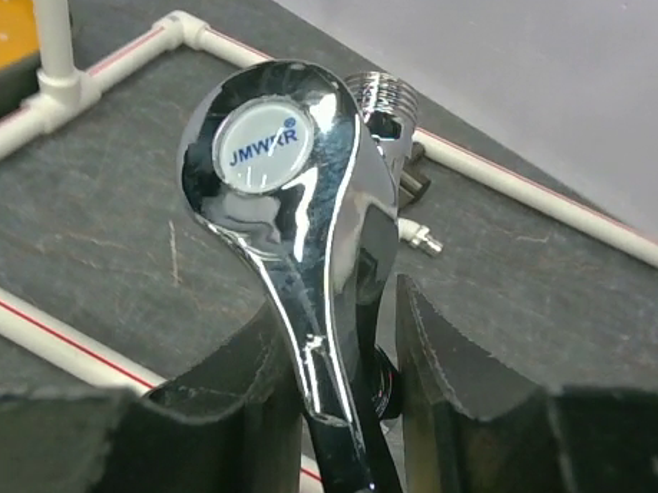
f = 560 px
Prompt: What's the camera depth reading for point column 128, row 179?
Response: 50.9 centimeters

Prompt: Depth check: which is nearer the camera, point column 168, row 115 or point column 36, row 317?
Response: point column 36, row 317

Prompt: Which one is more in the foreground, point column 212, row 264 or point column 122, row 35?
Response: point column 212, row 264

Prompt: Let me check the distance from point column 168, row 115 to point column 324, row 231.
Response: 53.6 centimeters

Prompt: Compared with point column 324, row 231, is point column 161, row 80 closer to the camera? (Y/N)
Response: N

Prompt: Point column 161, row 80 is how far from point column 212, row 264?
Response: 24.9 centimeters

